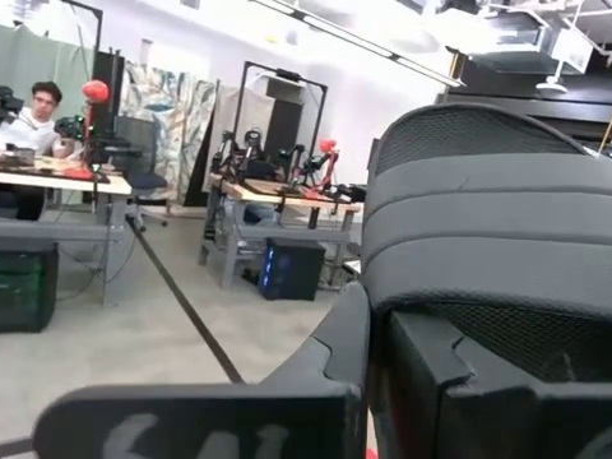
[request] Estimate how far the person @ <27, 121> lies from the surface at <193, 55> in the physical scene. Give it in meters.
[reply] Around 2.5 m.
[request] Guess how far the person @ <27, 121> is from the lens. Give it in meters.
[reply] Around 2.9 m.
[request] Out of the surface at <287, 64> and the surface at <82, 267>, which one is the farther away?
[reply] The surface at <287, 64>.
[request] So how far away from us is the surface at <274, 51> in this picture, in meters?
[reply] Around 4.9 m.
